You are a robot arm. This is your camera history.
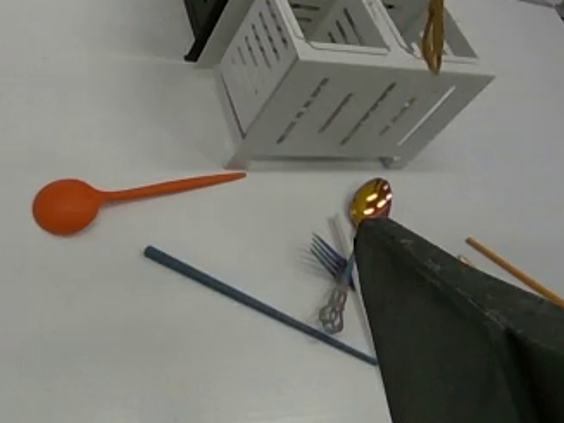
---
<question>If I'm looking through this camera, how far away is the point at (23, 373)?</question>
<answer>386 millimetres</answer>
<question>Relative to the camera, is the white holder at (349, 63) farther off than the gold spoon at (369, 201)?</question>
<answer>no</answer>
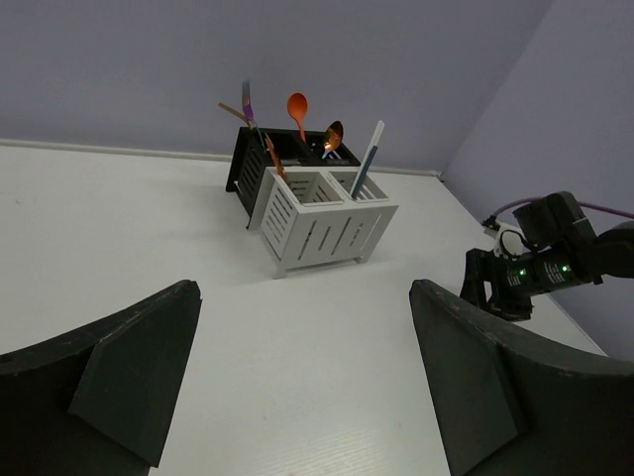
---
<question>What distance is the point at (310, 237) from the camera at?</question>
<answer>555 millimetres</answer>
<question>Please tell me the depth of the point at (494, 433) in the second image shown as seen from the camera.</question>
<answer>83 millimetres</answer>
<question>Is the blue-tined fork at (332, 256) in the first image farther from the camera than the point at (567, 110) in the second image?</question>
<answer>no</answer>
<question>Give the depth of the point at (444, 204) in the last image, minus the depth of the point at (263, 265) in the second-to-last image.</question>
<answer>453 millimetres</answer>
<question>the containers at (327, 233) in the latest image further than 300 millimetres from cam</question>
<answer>yes</answer>
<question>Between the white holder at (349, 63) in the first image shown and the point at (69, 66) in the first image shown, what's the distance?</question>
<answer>223 millimetres</answer>
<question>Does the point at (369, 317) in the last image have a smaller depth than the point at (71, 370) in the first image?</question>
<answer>no</answer>
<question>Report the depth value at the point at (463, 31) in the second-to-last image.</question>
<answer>559 millimetres</answer>
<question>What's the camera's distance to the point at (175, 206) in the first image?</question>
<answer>498 millimetres</answer>
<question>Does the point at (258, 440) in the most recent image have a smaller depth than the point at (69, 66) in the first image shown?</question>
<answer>yes</answer>
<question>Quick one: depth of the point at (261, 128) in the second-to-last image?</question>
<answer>507 millimetres</answer>
